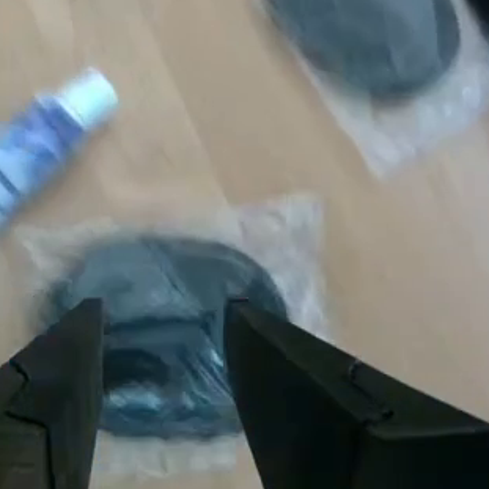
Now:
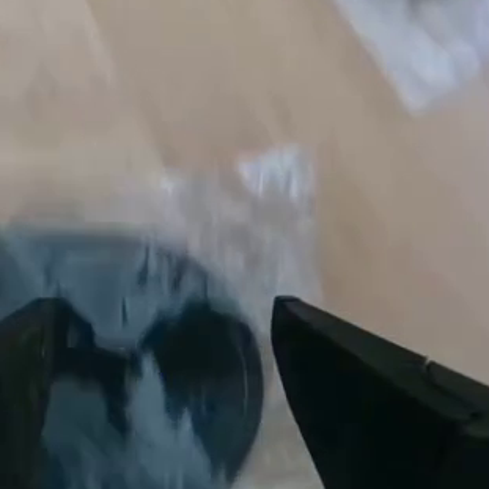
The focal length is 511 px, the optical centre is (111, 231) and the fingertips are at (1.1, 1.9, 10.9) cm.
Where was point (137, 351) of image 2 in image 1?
[208, 318]
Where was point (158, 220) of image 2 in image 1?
[223, 235]
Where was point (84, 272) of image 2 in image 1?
[180, 266]
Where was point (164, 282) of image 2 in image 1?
[228, 275]
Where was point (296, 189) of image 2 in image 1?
[311, 220]
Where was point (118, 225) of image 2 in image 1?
[199, 237]
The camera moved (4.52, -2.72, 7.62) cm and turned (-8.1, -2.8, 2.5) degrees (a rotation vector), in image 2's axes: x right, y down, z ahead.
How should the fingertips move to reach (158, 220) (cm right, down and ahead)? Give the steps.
Match in image 1: (223, 235)
Lens distortion: small
Corrected for the turn = (223, 235) rotated by (8.1, 2.8, -2.5) degrees = (249, 156)
Shift in x = 249 - 158 = 91 px
Pixels from centre = 249 - 111 = 138 px
Depth = (focal length * move right - pixels from centre * move ahead) / shift = (511 * 4.52 - 138 * 7.62) / 91 = (2309.72 - 1051.56) / 91 = 1258.16 / 91 = 13.8 cm
Right of the camera = (x - centre x) * depth / focal length = (158 - 111) * 13.8 / 511 = 1.3 cm
Down from the camera = (y - centre y) * depth / focal length = (220 - 231) * 13.8 / 511 = -0.3 cm
From the fingertips = (right, down, depth) - fingertips = (1.3, -0.3, 13.8) - (1.1, 1.9, 10.9) = (0.2, -2.2, 2.9) cm
Would the fingertips close on that exact spot? no
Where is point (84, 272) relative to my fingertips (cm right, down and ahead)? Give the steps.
Match in image 1: (180, 266)
Lens distortion: small
Corrected for the turn = (180, 266) rotated by (8.1, 2.8, -2.5) degrees = (206, 190)
Shift in x = 206 - 84 = 122 px
Pixels from centre = 206 - 111 = 95 px
Depth = (focal length * move right - pixels from centre * move ahead) / shift = (511 * 4.52 - 95 * 7.62) / 122 = (2309.72 - 723.9) / 122 = 1585.82 / 122 = 13.0 cm
Right of the camera = (x - centre x) * depth / focal length = (84 - 111) * 13.0 / 511 = -0.7 cm
Down from the camera = (y - centre y) * depth / focal length = (272 - 231) * 13.0 / 511 = 1.0 cm
From the fingertips = (right, down, depth) - fingertips = (-0.7, 1.0, 13.0) - (1.1, 1.9, 10.9) = (-1.8, -0.9, 2.1) cm
Would the fingertips close on that exact spot? no
